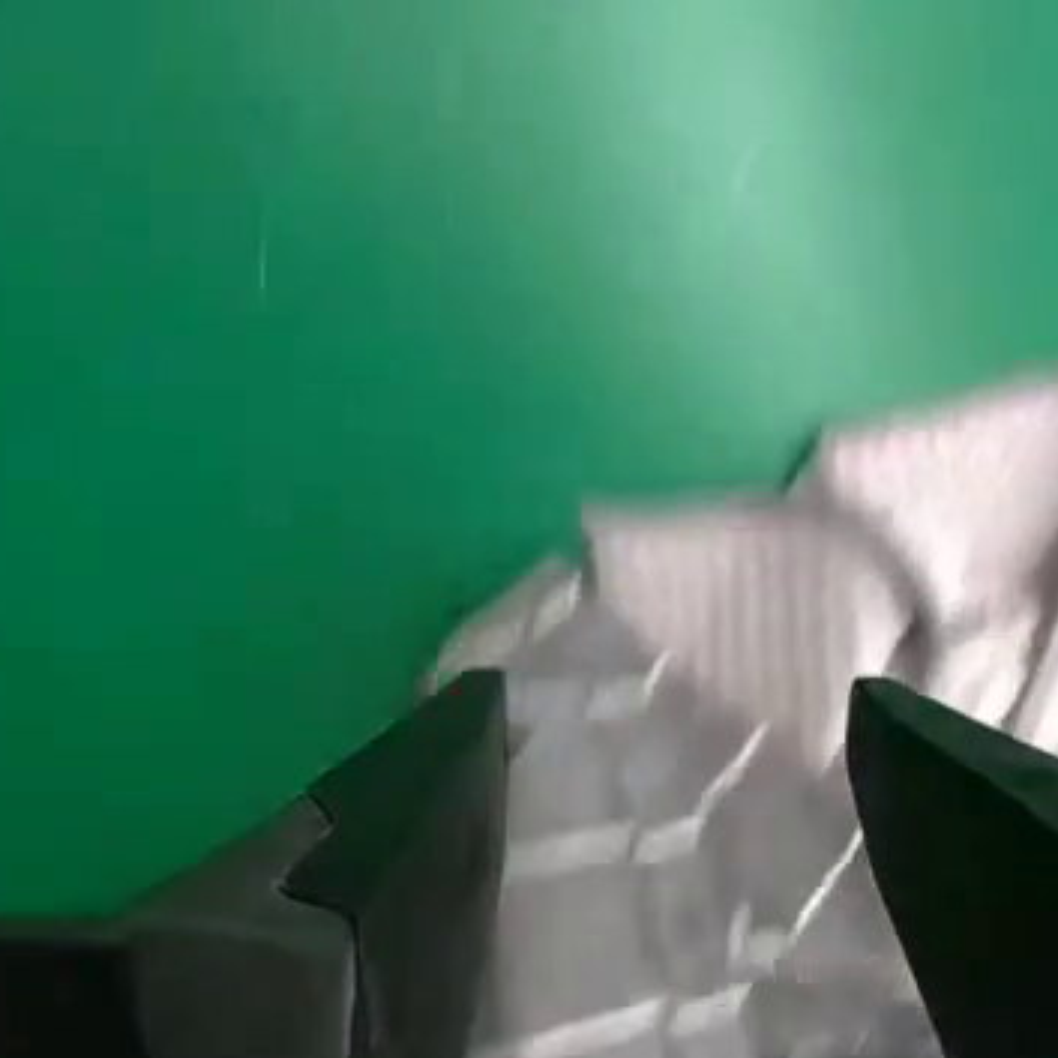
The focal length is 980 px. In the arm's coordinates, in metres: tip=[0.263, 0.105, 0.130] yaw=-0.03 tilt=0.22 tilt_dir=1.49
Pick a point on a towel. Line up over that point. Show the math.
Towel: pixel (756, 615)
Going straight down, the gripper lands at: (622, 528)
Error right in the image ≈ 0.036 m
Error up in the image ≈ -0.022 m
Image right, in the arm's axes = (cos(yaw), sin(yaw)) = (cos(-0.03), sin(-0.03)) = (1.000, -0.030)
Image up, in the arm's axes = (-sin(yaw), cos(yaw)) = (0.030, 1.000)
Move = error right * image right + error up * image up = 0.036 * (1.000, -0.030) + (-0.022) * (0.030, 1.000) = (0.035, -0.023) m
New position = tip + move = (0.263, 0.105) + (0.035, -0.023) = (0.298, 0.082) m
Length of the move = sqrt(0.035^2 + (-0.023)^2) = 0.042 m
Lined up before moving (within 0.02 m)? 0.042 >= 0.02, so no
